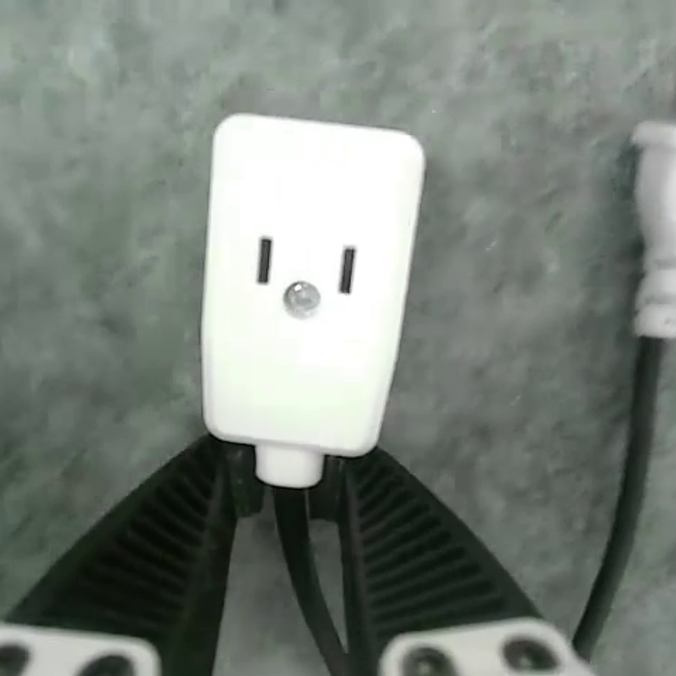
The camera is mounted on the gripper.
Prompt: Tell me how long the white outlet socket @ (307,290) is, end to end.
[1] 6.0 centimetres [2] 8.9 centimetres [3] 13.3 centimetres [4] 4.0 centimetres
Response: 1

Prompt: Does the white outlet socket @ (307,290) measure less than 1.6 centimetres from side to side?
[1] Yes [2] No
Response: 2

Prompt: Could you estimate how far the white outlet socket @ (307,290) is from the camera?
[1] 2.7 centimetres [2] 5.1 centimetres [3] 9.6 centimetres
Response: 3

